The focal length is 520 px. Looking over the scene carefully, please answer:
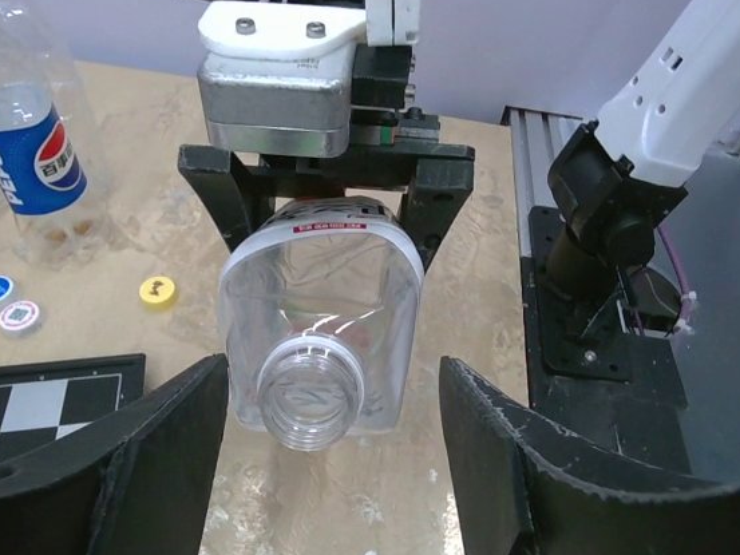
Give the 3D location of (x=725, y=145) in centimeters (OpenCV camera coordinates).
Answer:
(44.8, -16.7, 66.1)

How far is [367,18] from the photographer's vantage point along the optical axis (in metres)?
0.141

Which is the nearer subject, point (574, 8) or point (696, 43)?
point (696, 43)

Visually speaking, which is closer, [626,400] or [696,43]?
[696,43]

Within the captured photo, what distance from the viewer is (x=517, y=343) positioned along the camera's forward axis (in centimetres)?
44.5

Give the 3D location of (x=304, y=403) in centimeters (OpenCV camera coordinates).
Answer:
(-1.9, 3.7, 15.3)

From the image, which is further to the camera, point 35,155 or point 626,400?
point 626,400

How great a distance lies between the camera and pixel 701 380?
0.428 m

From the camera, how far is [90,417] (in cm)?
34.2

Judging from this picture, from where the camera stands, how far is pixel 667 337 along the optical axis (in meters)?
0.455

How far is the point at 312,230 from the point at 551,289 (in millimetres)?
333

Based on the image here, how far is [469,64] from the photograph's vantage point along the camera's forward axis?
64.4cm

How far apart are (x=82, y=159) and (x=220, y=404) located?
431mm

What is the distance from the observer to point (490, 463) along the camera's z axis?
0.310ft

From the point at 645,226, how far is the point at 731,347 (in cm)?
17.9

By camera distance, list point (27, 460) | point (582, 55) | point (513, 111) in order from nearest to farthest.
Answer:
point (27, 460) → point (582, 55) → point (513, 111)

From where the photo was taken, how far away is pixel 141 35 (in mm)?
663

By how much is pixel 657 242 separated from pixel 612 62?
9.23 inches

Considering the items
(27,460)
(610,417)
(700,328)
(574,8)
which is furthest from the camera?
(574,8)

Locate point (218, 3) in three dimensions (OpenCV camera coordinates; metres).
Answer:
(-0.044, -0.080, 0.151)

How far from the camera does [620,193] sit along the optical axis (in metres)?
0.358

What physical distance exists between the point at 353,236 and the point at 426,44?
52.5 centimetres

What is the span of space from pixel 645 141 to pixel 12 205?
456 mm
